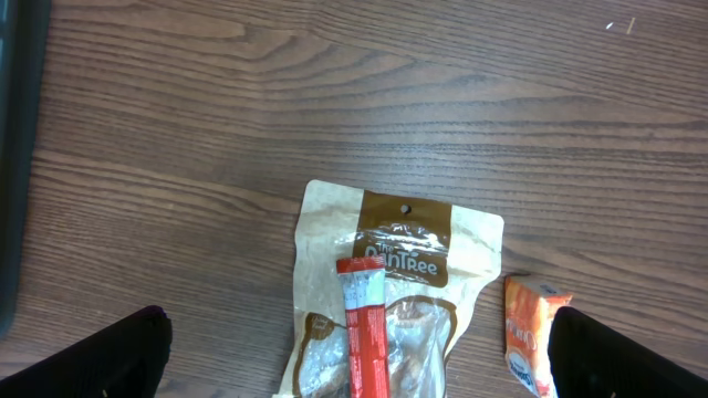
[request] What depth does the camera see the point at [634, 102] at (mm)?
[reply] roughly 279 mm
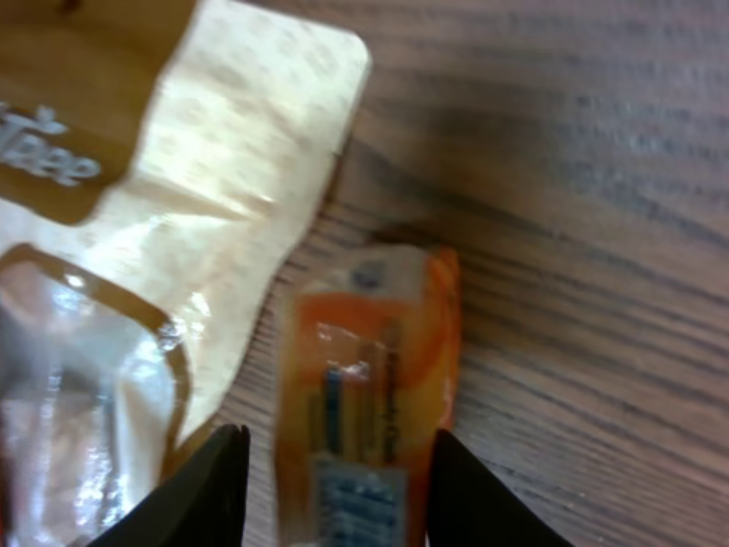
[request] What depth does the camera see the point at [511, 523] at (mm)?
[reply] roughly 60 mm
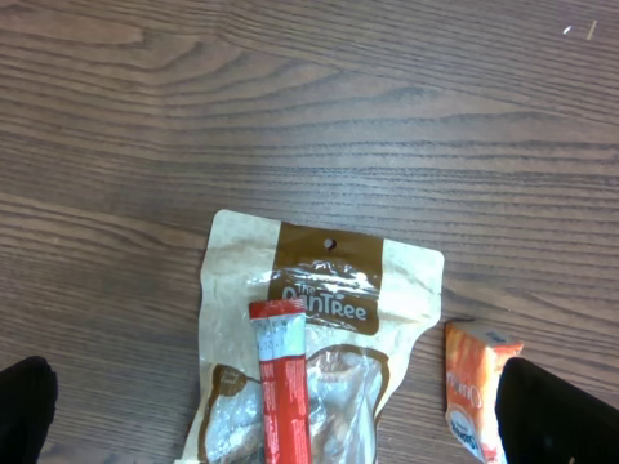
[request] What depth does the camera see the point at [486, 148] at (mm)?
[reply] roughly 291 mm
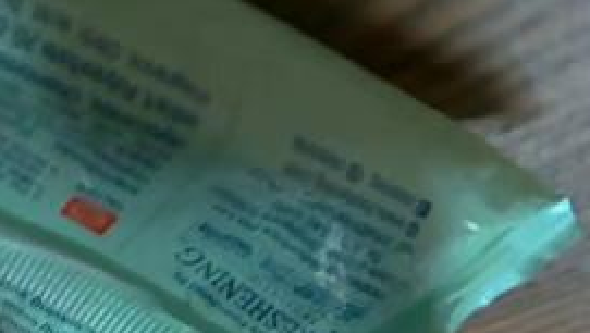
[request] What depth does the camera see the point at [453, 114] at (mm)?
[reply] roughly 91 mm
